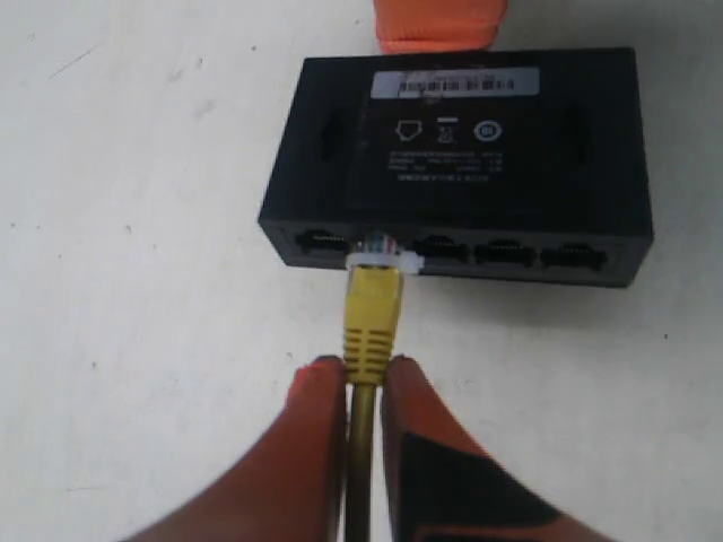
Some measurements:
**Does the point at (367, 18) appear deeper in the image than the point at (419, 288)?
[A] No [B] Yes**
[B]

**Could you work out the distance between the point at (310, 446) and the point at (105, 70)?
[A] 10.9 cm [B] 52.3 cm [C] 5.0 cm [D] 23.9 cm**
[D]

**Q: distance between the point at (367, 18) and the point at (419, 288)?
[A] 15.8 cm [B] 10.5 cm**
[B]

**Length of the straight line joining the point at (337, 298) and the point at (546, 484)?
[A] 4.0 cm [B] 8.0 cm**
[B]

